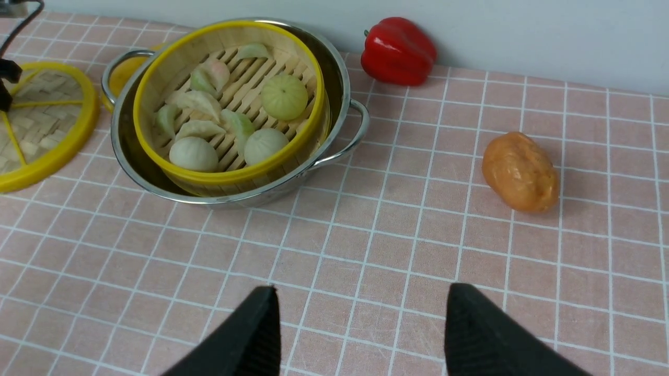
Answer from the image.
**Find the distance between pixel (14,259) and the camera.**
55.8 cm.

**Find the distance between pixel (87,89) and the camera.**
66.1 cm.

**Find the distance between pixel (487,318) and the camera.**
9.5 cm.

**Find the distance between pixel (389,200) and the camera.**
54.0 cm.

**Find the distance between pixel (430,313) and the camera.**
47.0 cm.

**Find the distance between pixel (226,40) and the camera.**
59.8 cm.

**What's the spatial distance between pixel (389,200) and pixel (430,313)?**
13.6 cm.

